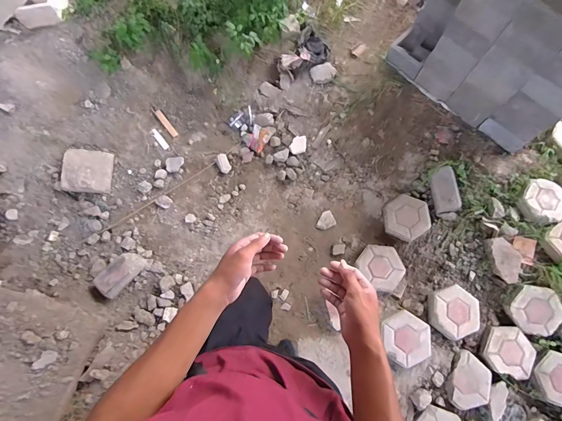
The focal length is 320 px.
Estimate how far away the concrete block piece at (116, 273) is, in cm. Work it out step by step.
Edges: (99, 293), (138, 254)
Actual size: about 23.7 cm
Apparent size = sqrt((138 - 99)^2 + (293 - 254)^2) = 55 px
Depth = focal length * actual size / apparent size = 320 * 23.7 / 55 = 137.9 cm
